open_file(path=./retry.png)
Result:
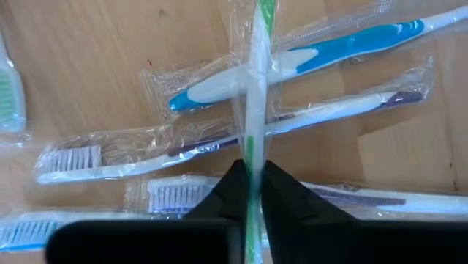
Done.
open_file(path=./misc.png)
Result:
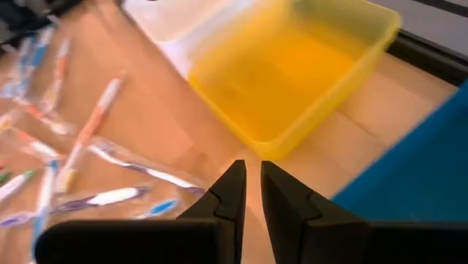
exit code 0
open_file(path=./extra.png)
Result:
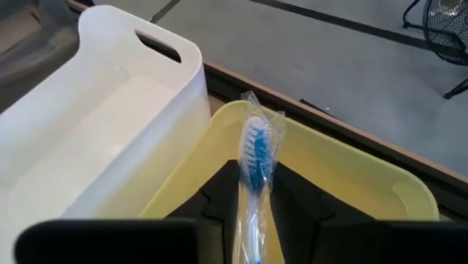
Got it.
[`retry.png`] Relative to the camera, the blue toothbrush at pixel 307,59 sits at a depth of 104 millimetres.
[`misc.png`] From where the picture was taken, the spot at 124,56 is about 394 millimetres away.
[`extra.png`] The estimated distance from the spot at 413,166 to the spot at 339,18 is 1573 millimetres.
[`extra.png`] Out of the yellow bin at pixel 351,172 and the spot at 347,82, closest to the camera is the yellow bin at pixel 351,172.
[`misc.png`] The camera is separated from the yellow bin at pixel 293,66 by 300 millimetres.
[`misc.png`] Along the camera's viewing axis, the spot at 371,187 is 217 millimetres out.
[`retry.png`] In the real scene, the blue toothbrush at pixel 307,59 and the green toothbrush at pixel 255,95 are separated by 28 millimetres, point to point.
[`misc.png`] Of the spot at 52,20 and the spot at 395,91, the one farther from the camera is the spot at 52,20.
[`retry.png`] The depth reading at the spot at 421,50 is 113 millimetres.
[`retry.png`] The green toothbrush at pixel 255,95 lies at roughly 111 millimetres from the camera.
